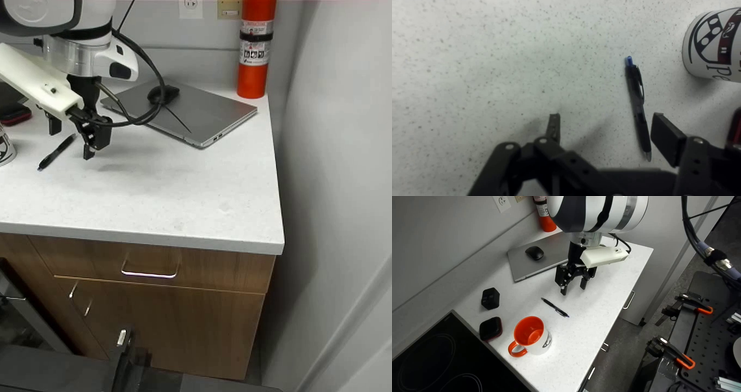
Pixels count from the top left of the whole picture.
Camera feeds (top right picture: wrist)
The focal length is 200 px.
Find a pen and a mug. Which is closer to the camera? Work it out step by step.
Pen: at (637, 109), depth ≈ 23.1 cm
Mug: at (708, 49), depth ≈ 20.9 cm
Comparison: 20.9 < 23.1
Answer: mug
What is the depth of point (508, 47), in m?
0.164
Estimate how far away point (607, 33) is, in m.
0.197
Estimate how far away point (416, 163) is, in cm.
15.8
